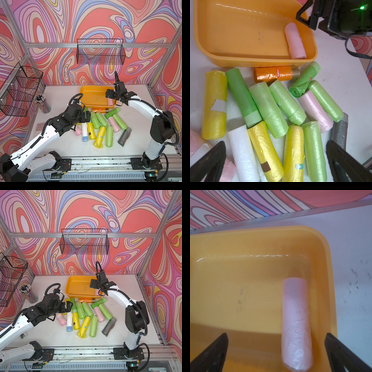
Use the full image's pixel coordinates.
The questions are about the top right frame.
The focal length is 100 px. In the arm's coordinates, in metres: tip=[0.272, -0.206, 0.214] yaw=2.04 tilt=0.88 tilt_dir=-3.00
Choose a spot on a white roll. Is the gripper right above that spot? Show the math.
White roll: pixel (243, 153)
Spot straight below the gripper: (249, 136)
Error right in the picture ~ -0.010 m
Error up in the picture ~ -0.034 m
Picture right, in the arm's axes = (cos(yaw), sin(yaw)) = (cos(2.04), sin(2.04)) = (-0.452, 0.892)
Picture up, in the arm's axes = (-sin(yaw), cos(yaw)) = (-0.892, -0.452)
Move = error right * picture right + error up * picture up = -0.010 * (-0.452, 0.892) + (-0.034) * (-0.892, -0.452) = (0.035, 0.006) m
Target = tip + move = (0.272, -0.206) + (0.035, 0.006) = (0.307, -0.200) m
Length of the move = sqrt(0.035**2 + 0.006**2) = 0.036 m
Lined up (within 0.02 m)? 0.036 >= 0.02, so no
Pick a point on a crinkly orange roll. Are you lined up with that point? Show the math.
Crinkly orange roll: pixel (274, 75)
Spot straight below the gripper: (249, 136)
Error right in the picture ~ 0.057 m
Error up in the picture ~ 0.155 m
Picture right, in the arm's axes = (cos(yaw), sin(yaw)) = (cos(2.04), sin(2.04)) = (-0.452, 0.892)
Picture up, in the arm's axes = (-sin(yaw), cos(yaw)) = (-0.892, -0.452)
Move = error right * picture right + error up * picture up = 0.057 * (-0.452, 0.892) + 0.155 * (-0.892, -0.452) = (-0.164, -0.019) m
Target = tip + move = (0.272, -0.206) + (-0.164, -0.019) = (0.108, -0.225) m
Length of the move = sqrt((-0.164)**2 + (-0.019)**2) = 0.165 m
Lined up (within 0.02 m)? 0.165 >= 0.02, so no
